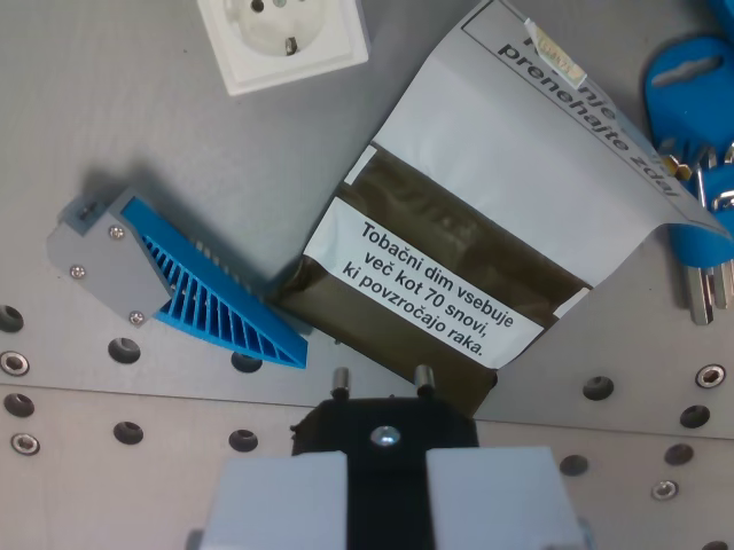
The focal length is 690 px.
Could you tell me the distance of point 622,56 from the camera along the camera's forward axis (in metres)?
0.336

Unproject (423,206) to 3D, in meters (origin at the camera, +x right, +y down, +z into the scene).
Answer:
(0.028, -0.039, 0.358)

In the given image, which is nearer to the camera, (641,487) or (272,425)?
(272,425)

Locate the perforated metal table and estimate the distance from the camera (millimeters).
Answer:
(69,103), 341 millimeters

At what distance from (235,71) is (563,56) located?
0.131m

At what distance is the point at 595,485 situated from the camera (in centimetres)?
46.0

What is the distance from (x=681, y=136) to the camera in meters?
0.343

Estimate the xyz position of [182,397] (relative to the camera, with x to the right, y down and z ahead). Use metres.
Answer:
(-0.114, 0.070, 0.422)

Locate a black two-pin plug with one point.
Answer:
(384, 430)

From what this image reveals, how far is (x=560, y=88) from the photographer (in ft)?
0.976

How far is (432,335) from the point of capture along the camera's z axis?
389 millimetres

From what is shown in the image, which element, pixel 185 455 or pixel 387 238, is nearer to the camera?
pixel 387 238

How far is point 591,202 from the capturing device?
0.355 m

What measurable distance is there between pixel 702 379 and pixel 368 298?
0.213m

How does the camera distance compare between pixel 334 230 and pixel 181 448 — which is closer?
pixel 334 230

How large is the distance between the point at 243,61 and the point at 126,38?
0.261 ft

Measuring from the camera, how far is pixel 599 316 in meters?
0.401

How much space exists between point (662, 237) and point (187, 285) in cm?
25.4

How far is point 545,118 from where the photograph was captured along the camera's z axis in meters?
0.327
